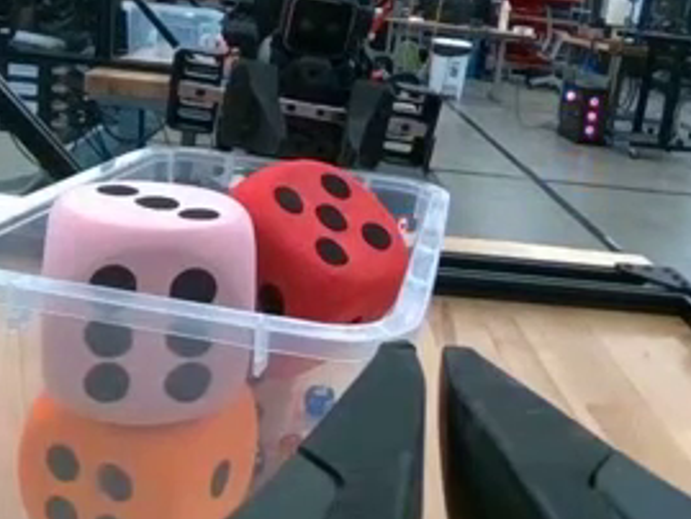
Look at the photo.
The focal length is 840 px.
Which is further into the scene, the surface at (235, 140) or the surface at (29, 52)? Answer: surface at (29, 52)
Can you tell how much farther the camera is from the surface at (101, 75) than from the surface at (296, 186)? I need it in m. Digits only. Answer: 1.60
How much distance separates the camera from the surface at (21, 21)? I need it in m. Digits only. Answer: 2.14
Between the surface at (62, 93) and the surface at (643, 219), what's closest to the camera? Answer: surface at (62, 93)
